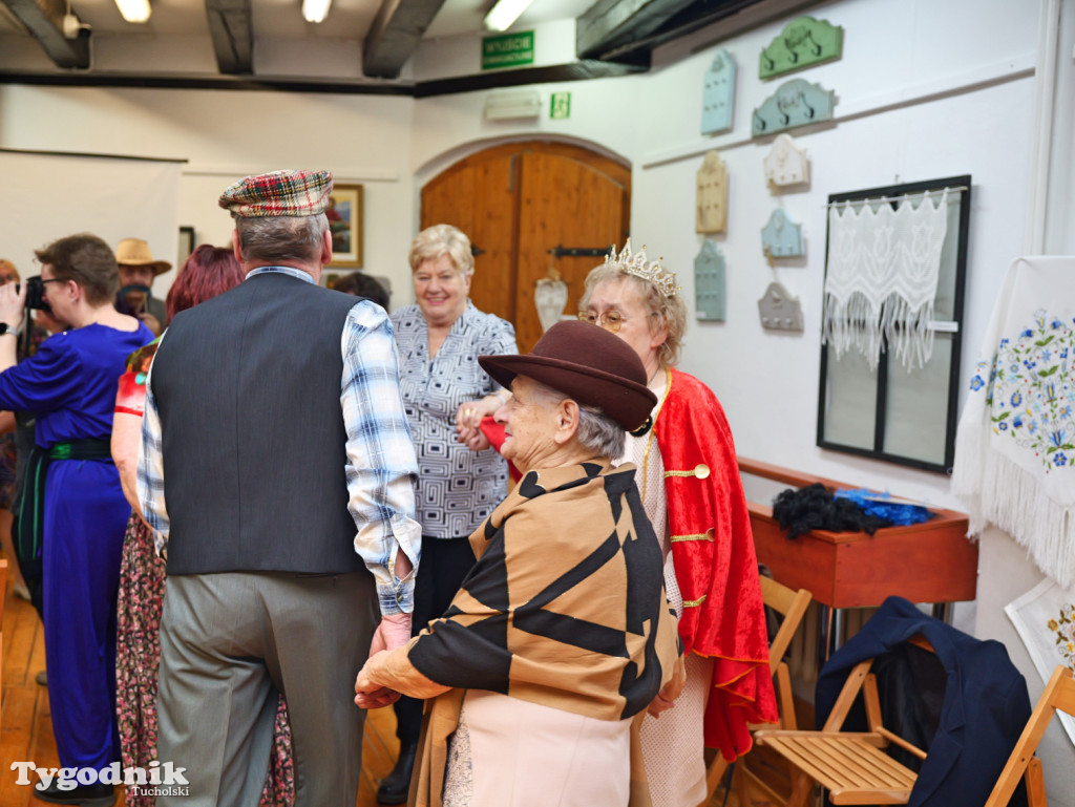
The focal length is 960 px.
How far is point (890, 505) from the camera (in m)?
3.416
